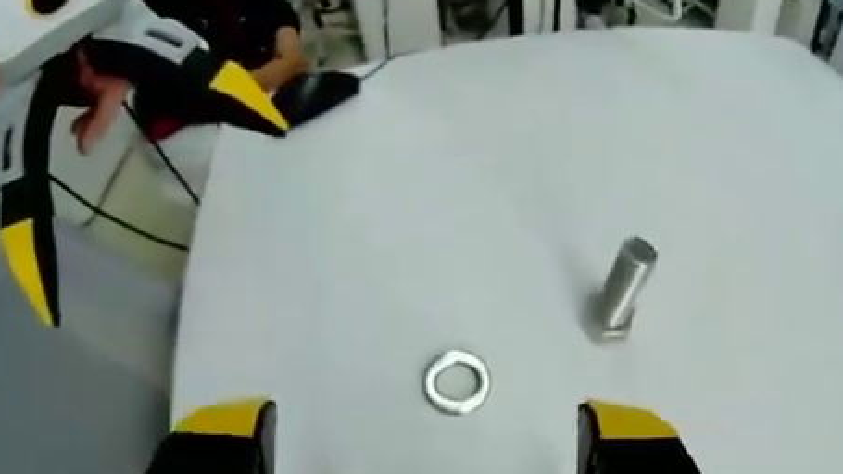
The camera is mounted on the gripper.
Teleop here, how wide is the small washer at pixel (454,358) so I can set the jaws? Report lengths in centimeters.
3.4
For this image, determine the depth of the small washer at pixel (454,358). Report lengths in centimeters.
20.3
